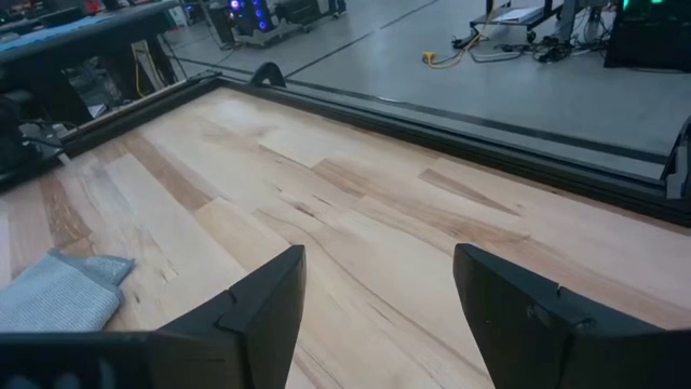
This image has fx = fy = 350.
- Along the gripper's pointing direction, how far is the fingertip plane from the grey cloth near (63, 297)?
- 16.0 cm.
- how much do i slide the jaws over and up or down so they're lined up on the grey cloth
- 26.3 cm left, 13.7 cm down.
